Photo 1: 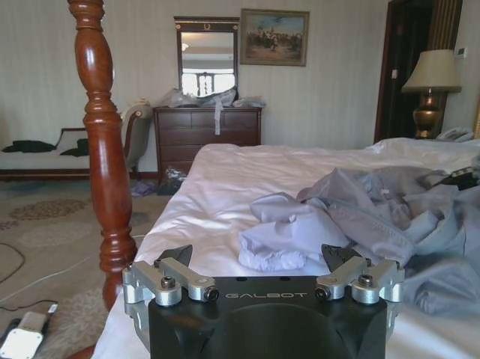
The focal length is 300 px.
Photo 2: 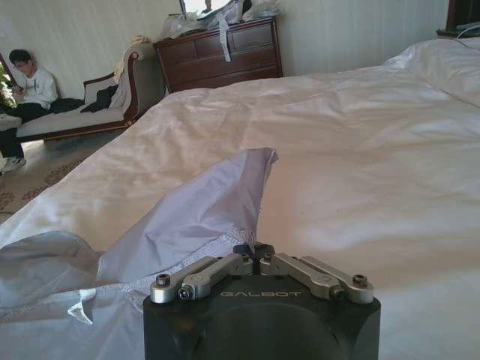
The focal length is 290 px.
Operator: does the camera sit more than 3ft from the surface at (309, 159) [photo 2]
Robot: no
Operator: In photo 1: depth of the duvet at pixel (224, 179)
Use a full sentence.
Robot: The camera sees the duvet at pixel (224, 179) at a depth of 3.0ft.
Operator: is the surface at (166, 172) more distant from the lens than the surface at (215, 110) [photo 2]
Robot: no
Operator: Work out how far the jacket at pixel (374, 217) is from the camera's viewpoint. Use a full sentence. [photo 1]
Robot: Relative to the camera, the jacket at pixel (374, 217) sits at a depth of 1.3ft.
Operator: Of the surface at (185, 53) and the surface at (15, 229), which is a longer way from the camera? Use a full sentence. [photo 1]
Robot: Comparing the surface at (185, 53) with the surface at (15, 229), the object at greater depth is the surface at (185, 53).
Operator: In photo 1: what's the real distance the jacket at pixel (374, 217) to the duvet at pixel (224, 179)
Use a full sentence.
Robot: The real-world distance between the jacket at pixel (374, 217) and the duvet at pixel (224, 179) is approximately 1.9ft.
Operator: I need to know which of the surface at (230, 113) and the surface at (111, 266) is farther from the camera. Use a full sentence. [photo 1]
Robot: Out of the surface at (230, 113) and the surface at (111, 266), the one further from the camera is the surface at (230, 113).
